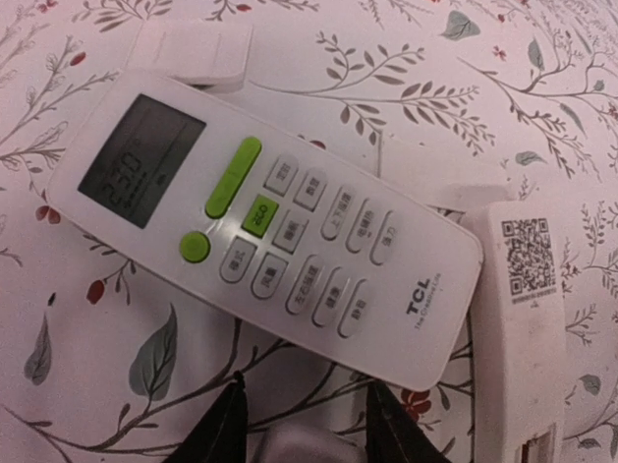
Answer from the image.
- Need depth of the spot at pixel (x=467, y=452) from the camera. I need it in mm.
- Close to 105 mm.
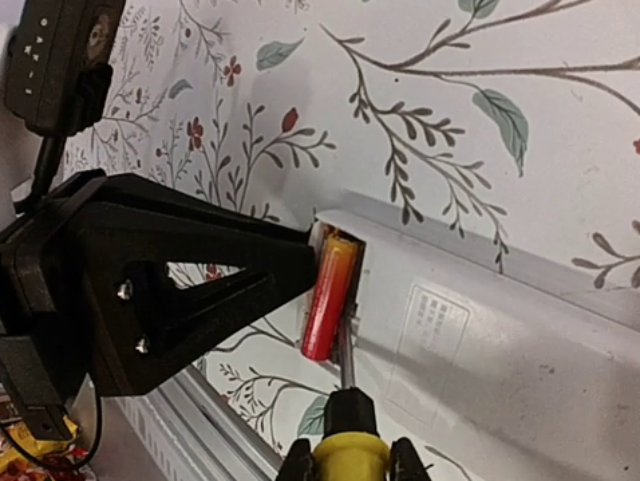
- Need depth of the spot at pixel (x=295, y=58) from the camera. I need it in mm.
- Close to 176 mm.
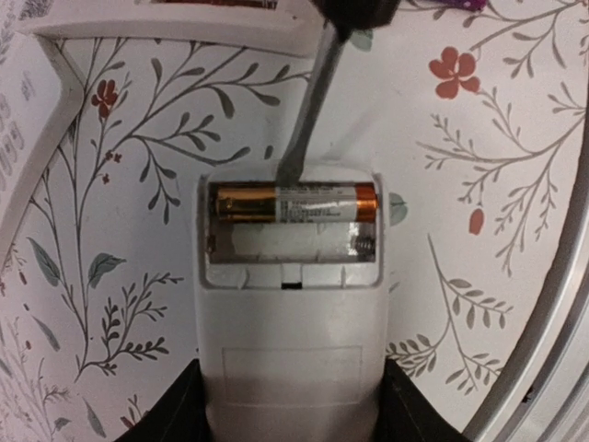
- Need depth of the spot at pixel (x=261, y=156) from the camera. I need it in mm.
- Close to 100 mm.
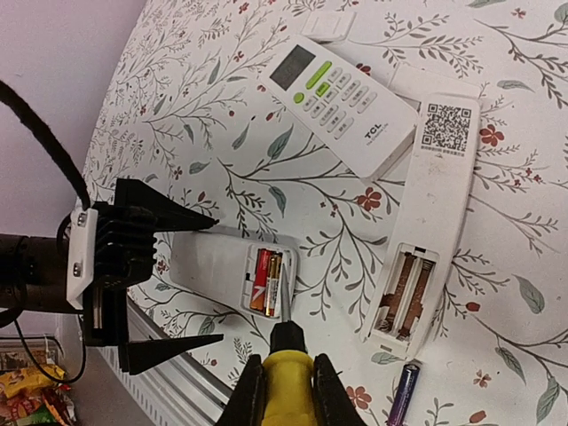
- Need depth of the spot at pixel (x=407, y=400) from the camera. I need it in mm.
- Close to 147 mm.
